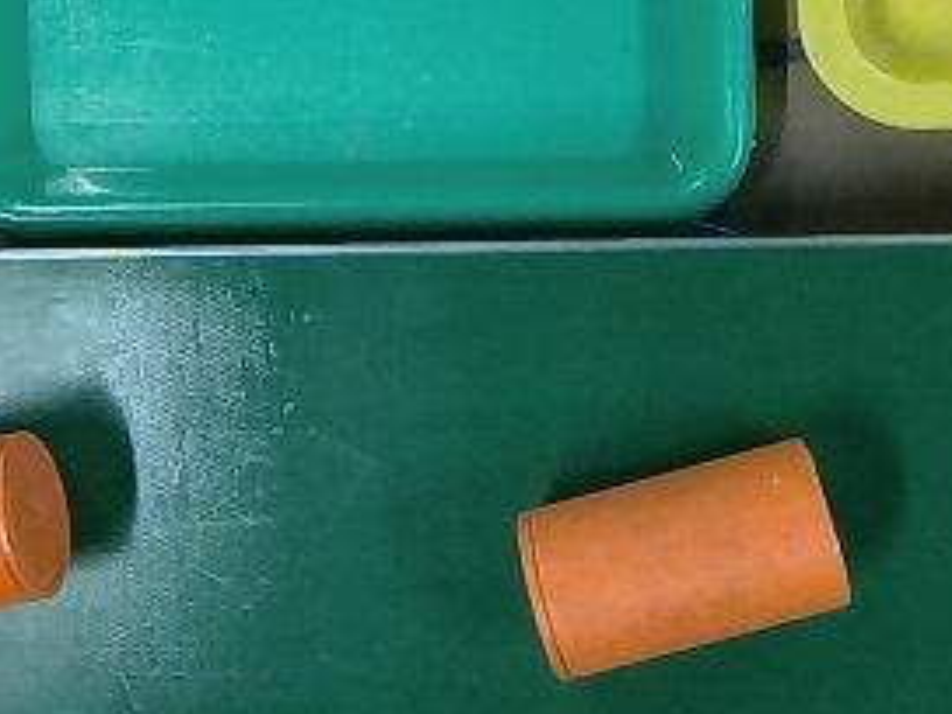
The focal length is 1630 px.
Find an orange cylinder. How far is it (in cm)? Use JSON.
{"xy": [708, 551], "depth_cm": 43.2}
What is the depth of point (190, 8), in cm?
52.3
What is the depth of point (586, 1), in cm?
51.9
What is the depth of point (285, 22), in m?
0.522
